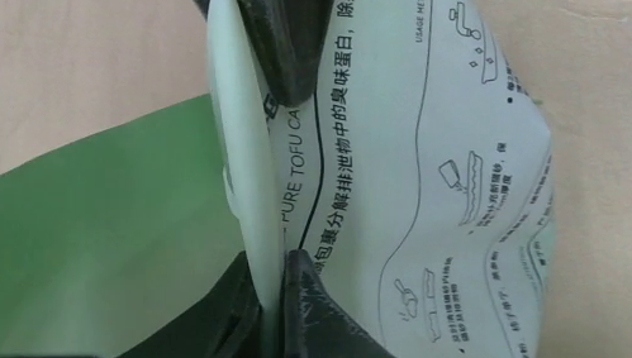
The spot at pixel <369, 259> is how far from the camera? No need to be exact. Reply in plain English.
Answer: 17cm or so.
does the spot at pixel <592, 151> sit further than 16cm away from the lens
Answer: Yes.
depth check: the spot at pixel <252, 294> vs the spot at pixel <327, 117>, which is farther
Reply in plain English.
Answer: the spot at pixel <327, 117>
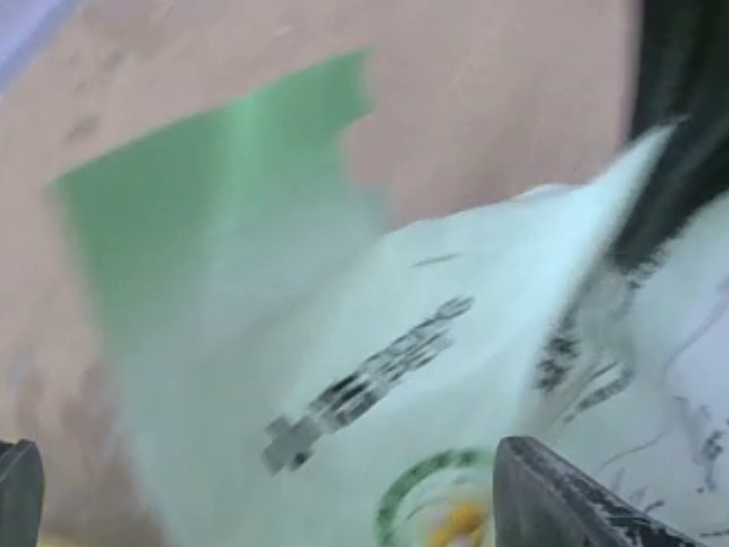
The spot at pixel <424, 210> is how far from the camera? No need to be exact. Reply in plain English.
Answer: 51cm or so.
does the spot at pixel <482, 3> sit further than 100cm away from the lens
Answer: No.
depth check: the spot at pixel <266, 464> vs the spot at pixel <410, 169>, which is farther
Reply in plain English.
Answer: the spot at pixel <410, 169>
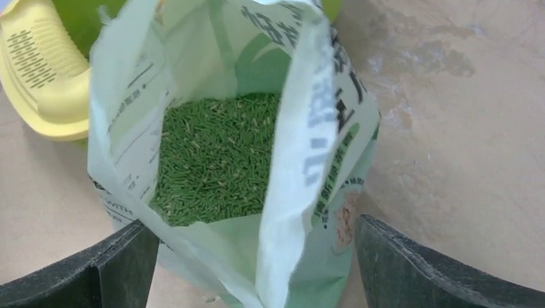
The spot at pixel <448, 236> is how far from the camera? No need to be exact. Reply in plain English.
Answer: 28cm or so.
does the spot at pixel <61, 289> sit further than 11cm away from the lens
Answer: No.
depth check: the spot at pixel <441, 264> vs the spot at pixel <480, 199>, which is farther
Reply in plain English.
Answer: the spot at pixel <480, 199>
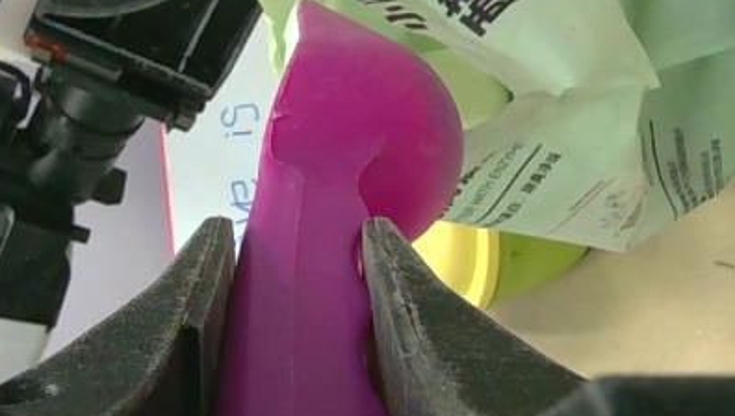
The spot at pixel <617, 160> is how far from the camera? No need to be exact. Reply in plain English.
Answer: 30cm or so.
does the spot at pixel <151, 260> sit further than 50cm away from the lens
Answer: Yes.
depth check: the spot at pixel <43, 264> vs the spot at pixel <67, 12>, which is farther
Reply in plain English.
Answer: the spot at pixel <43, 264>
